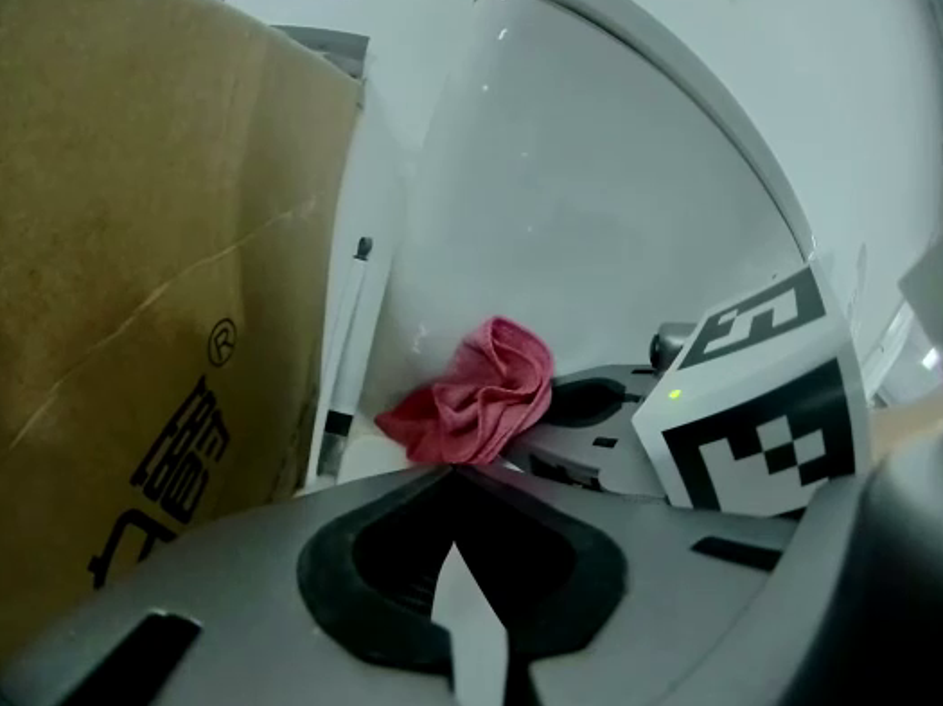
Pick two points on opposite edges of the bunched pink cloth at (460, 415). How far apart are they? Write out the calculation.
True size ≈ 11.2 cm
Endpoints: (410, 460), (543, 343)
Apparent size = √((543 - 410)² + (460 - 343)²) = 177 px
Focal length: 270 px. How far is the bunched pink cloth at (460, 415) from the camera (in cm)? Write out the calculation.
Depth = focal length × true size / apparent size = 270 × 11.2 / 177 = 17.1 cm
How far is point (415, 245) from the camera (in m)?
0.146
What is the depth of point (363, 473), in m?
0.153
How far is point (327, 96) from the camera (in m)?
0.165
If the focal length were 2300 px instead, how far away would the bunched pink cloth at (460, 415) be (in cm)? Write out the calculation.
Depth = focal length × true size / apparent size = 2300 × 11.2 / 177 = 145.5 cm
